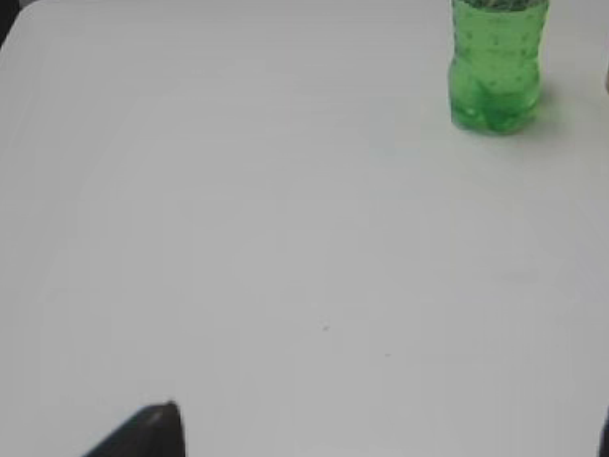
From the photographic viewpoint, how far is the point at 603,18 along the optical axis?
2.026 feet

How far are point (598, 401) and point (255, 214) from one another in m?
0.235

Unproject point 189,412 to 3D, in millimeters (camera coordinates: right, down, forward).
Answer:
(-58, 93, 404)

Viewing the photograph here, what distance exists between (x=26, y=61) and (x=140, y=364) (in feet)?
1.092

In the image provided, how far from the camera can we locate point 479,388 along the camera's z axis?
391 mm

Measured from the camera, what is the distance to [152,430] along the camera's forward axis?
0.107 metres

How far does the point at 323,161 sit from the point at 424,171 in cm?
6.9

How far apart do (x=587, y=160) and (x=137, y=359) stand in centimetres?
30.4

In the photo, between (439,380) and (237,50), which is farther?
(237,50)

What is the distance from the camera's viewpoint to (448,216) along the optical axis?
48.1 centimetres

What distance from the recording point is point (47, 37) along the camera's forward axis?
68.1 centimetres

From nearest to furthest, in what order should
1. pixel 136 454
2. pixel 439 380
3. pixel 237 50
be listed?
pixel 136 454, pixel 439 380, pixel 237 50

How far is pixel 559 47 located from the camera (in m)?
0.597

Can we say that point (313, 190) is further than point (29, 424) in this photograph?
Yes

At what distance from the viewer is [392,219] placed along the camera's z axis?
485mm

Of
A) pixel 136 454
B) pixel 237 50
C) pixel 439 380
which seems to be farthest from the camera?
pixel 237 50

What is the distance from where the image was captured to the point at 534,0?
0.466m

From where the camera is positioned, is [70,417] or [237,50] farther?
[237,50]

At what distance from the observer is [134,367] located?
429mm

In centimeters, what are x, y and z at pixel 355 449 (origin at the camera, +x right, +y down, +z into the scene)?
(2.4, 10.6, 37.6)

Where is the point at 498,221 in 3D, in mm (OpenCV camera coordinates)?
(118, -5, 473)

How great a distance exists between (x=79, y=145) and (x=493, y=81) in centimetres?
28.8

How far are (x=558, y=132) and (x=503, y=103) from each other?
0.045 meters
